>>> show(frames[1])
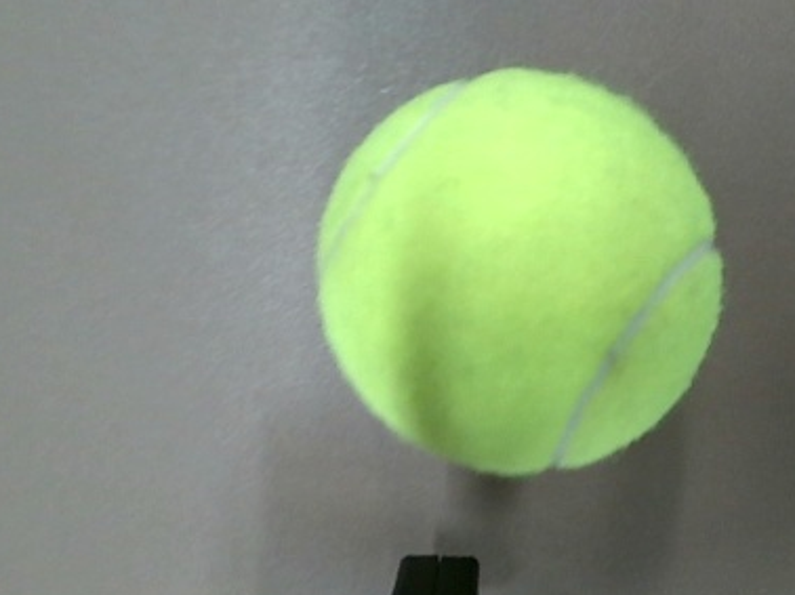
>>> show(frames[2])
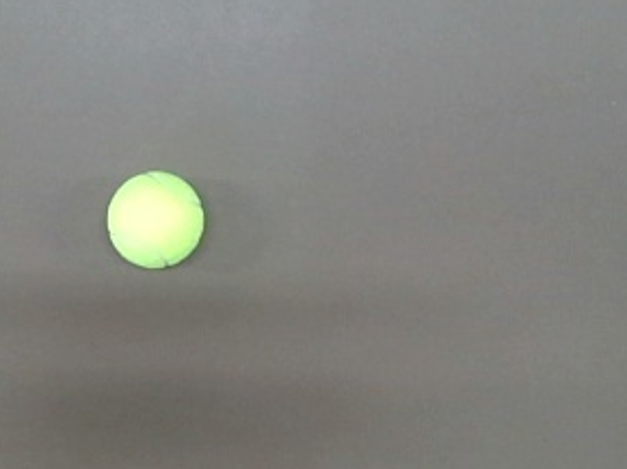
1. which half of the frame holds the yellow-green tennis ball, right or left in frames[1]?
right
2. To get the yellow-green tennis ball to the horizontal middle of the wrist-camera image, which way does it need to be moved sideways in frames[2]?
right
